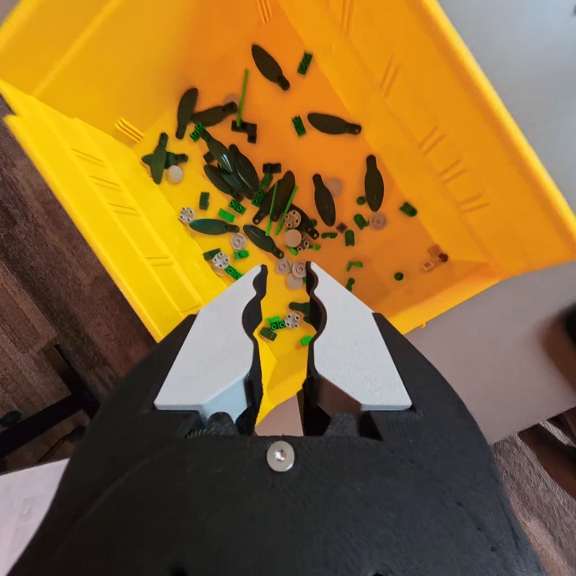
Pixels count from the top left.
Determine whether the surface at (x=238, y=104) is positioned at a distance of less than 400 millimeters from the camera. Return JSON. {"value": true}
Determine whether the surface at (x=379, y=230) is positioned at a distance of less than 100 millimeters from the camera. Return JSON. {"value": false}
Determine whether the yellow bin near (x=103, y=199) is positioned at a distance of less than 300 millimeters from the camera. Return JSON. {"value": true}
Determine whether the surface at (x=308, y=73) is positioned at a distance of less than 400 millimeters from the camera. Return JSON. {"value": true}
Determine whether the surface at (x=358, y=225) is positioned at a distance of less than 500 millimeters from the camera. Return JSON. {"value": true}
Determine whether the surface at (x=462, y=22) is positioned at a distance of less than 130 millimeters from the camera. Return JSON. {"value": false}
